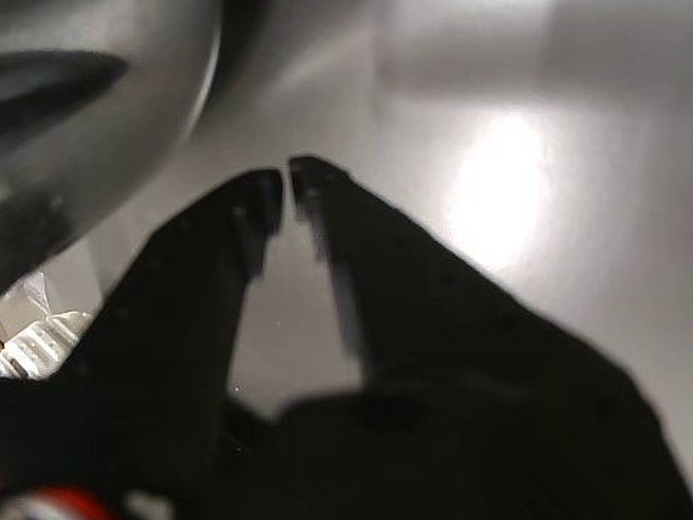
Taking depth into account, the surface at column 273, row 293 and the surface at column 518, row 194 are 10.8 centimetres apart.
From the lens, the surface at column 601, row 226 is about 12.2 centimetres away.
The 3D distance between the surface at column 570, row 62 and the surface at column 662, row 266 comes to 4.8 centimetres.
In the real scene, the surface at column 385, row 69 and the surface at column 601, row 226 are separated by 5.8 centimetres, point to point.
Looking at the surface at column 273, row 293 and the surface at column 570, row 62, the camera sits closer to the surface at column 570, row 62.
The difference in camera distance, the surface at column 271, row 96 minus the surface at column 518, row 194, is 2.5 centimetres.
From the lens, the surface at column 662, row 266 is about 11.8 centimetres away.
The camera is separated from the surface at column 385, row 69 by 13.0 centimetres.
